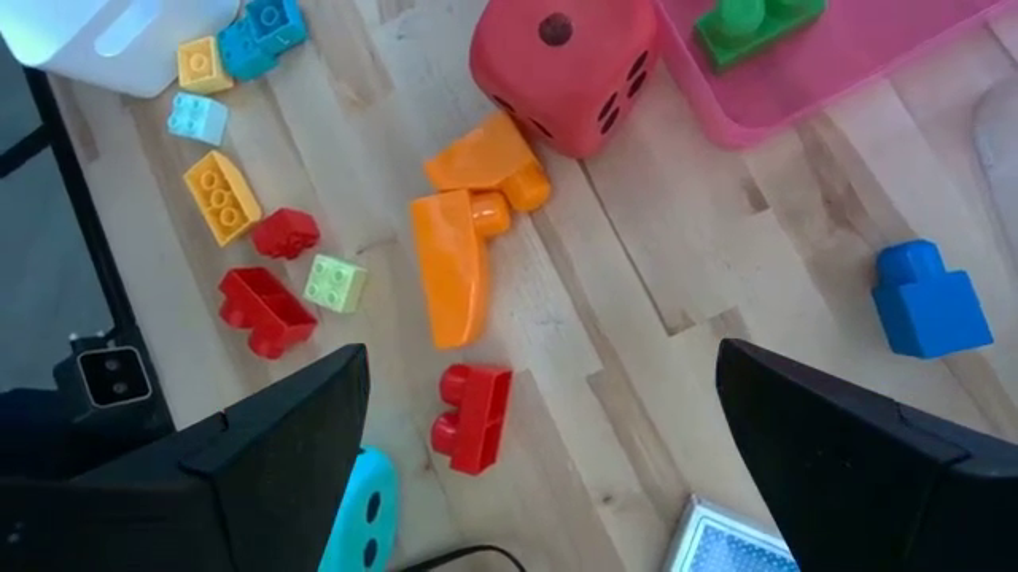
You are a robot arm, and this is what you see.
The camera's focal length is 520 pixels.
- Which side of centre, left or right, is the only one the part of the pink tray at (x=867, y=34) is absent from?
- left
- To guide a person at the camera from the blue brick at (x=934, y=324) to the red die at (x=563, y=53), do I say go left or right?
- left
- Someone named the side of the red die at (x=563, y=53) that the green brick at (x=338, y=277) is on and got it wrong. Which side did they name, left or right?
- right
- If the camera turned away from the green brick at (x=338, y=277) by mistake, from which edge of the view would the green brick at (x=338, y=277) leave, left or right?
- left
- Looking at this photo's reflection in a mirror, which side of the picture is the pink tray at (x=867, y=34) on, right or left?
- left
